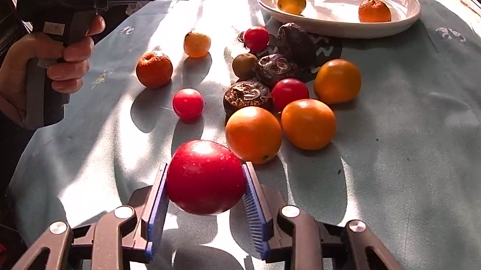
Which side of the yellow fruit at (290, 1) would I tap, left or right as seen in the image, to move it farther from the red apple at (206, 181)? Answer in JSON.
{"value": "left"}
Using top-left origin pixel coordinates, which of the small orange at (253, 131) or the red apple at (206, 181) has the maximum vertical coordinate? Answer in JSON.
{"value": "the red apple"}
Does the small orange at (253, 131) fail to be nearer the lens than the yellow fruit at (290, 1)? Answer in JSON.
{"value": "no"}
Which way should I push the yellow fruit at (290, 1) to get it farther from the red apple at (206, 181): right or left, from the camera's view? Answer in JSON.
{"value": "right"}
